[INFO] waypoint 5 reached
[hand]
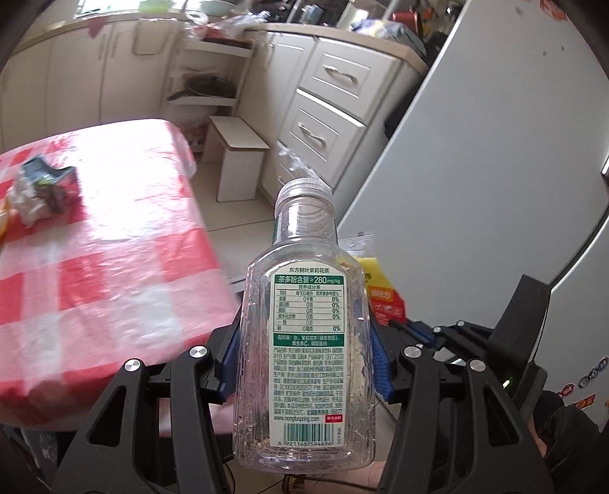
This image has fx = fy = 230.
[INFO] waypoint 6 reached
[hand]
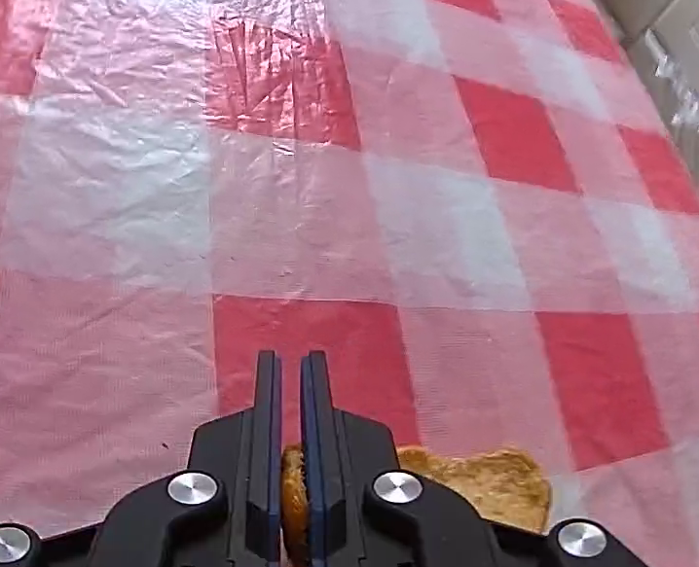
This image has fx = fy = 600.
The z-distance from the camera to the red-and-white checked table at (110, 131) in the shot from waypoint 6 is sixteen centimetres.
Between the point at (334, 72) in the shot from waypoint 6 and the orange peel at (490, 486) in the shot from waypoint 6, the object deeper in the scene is the point at (334, 72) in the shot from waypoint 6.
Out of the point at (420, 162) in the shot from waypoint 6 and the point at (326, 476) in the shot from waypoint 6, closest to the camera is the point at (326, 476) in the shot from waypoint 6.
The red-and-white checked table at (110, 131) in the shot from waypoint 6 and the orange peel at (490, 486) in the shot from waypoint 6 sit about fourteen centimetres from each other.
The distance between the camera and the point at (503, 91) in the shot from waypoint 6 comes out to twenty-six centimetres.
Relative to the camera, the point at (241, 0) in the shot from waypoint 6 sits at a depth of twenty-one centimetres.
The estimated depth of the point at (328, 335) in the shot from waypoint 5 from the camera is eight centimetres.
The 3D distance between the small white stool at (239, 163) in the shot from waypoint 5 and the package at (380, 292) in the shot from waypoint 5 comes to eighty-one centimetres.
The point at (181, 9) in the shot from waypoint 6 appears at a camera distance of nineteen centimetres.
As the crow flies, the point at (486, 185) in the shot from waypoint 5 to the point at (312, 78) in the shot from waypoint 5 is sixty-five centimetres.
